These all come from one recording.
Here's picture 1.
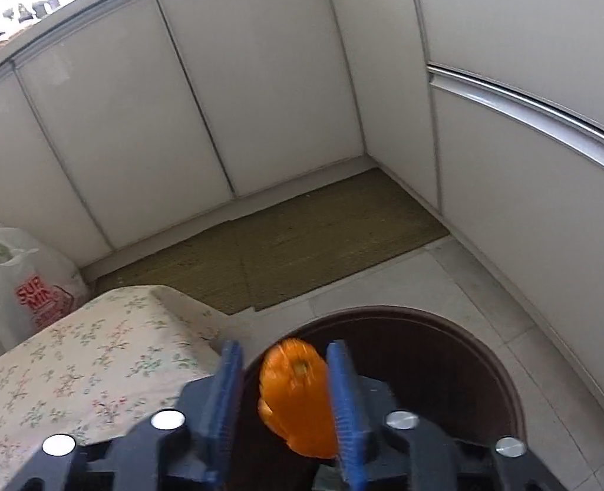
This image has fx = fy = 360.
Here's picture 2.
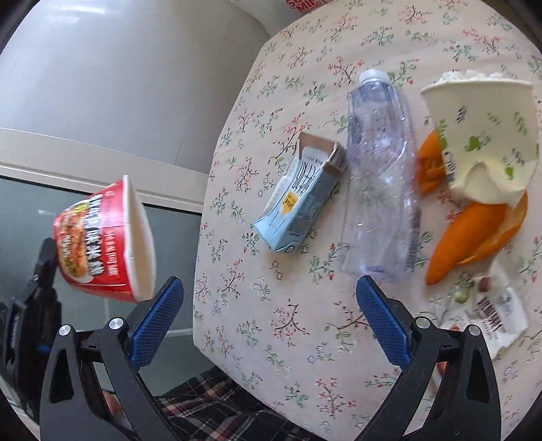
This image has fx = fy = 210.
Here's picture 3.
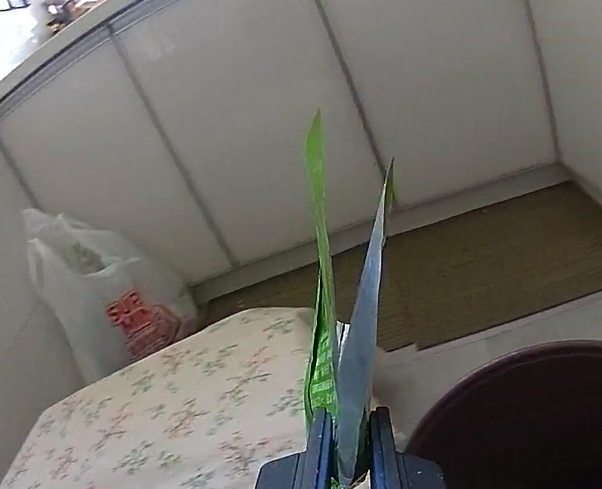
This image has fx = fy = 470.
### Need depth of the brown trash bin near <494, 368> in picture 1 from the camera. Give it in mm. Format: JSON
{"result_mm": 258}

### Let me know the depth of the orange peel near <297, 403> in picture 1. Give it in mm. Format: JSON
{"result_mm": 113}

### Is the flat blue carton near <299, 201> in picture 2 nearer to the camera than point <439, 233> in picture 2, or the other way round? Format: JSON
{"result": "point <439, 233> in picture 2"}

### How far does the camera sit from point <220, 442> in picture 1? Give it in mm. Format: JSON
{"result_mm": 71}

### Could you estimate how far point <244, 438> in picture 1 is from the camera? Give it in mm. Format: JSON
{"result_mm": 306}

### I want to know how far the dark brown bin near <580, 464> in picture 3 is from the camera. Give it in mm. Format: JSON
{"result_mm": 362}

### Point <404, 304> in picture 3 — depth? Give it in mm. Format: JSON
{"result_mm": 894}

